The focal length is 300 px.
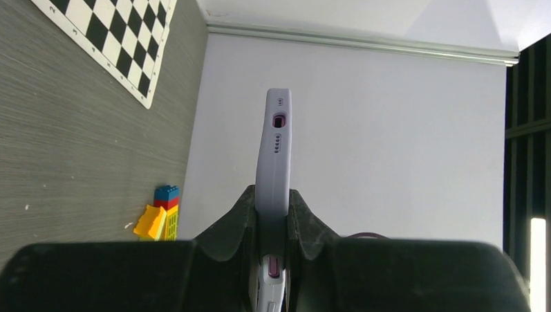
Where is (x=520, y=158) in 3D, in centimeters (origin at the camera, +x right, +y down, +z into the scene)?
(190.6, 2.2, 229.1)

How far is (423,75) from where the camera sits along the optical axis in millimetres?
913

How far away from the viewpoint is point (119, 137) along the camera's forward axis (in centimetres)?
48.1

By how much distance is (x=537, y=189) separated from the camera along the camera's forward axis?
2112 millimetres

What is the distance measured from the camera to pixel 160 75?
604mm

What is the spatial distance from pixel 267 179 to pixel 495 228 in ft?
3.30

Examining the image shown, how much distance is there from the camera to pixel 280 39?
920 mm

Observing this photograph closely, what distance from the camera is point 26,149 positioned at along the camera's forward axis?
308 millimetres

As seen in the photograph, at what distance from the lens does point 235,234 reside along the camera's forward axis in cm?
8.3

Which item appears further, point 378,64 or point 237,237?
point 378,64

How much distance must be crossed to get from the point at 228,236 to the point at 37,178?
34.7 cm

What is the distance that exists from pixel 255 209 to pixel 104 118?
41.3cm

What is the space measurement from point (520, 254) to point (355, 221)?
2.17 m

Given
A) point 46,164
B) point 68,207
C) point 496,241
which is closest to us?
point 46,164

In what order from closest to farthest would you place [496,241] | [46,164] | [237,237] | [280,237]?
[237,237], [280,237], [46,164], [496,241]

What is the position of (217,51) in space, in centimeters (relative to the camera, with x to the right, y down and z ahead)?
(-17.9, -32.0, 91.4)

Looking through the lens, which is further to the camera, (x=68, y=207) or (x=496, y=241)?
(x=496, y=241)

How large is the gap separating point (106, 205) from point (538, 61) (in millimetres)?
2939

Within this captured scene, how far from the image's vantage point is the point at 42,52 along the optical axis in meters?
0.31

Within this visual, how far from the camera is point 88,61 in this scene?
0.39 metres

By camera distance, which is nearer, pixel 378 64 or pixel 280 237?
pixel 280 237

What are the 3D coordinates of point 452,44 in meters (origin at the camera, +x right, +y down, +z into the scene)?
(0.536, -0.337, 0.894)

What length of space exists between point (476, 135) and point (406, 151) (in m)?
0.22
